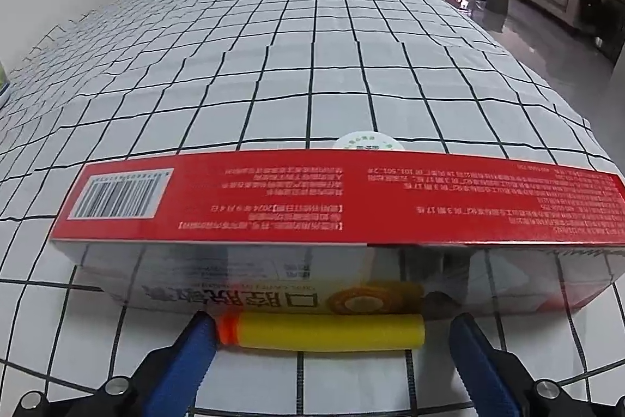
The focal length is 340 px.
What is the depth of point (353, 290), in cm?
10.0
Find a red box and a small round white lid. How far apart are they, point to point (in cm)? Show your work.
Red box: at (352, 220), depth ≈ 8.3 cm
Small round white lid: at (366, 141), depth ≈ 16.3 cm
Gap in the image plane ≈ 4.6 cm
Depth gap = 16.3 − 8.3 = 8.0 cm
Total distance = √(gap in the image plane² + depth gap²) = √(4.6² + 8.0²) = 9.2 cm
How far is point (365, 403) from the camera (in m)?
0.103
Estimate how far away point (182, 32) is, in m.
0.313
